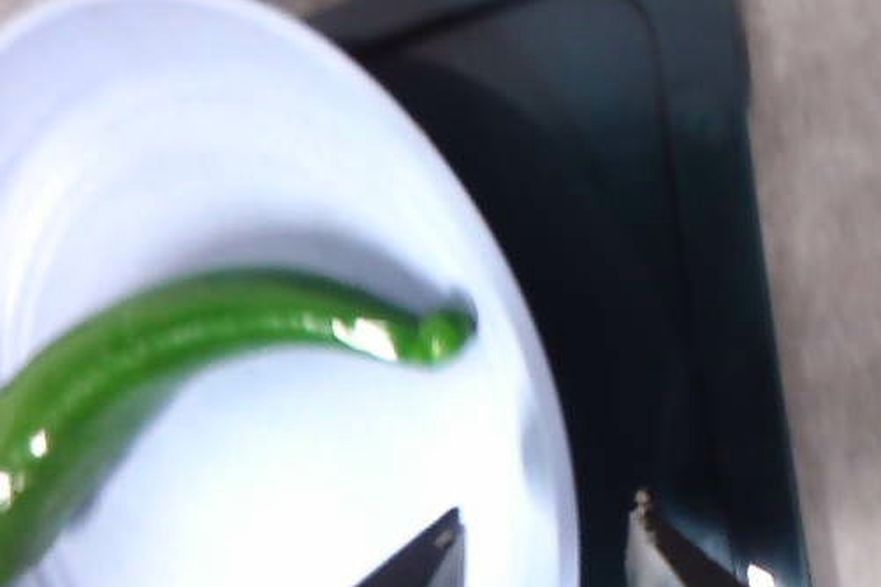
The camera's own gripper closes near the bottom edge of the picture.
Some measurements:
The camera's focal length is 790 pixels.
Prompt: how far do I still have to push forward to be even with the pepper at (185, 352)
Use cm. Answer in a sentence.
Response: Counting only the direction the gripper points, the pepper at (185, 352) is ahead of the jaw tips by 4.5 centimeters.

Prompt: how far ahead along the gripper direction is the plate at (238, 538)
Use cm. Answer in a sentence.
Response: The plate at (238, 538) lies ahead of the gripper tips, along the gripper axis, by 5.8 centimeters.

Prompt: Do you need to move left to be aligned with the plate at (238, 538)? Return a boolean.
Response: true

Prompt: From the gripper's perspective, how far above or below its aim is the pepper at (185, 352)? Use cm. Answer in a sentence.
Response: In gripper coordinates, the vertical delta from the gripper's pointing axis to the pepper at (185, 352) is 1.9 centimeters up.

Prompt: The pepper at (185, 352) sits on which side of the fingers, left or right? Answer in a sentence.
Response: The pepper at (185, 352) is positioned to the gripper's left.

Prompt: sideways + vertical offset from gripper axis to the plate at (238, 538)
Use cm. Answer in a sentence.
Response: The alignment correction needed for the plate at (238, 538) in the end effector's frame is 7.5 centimeters left and 3.2 centimeters down.

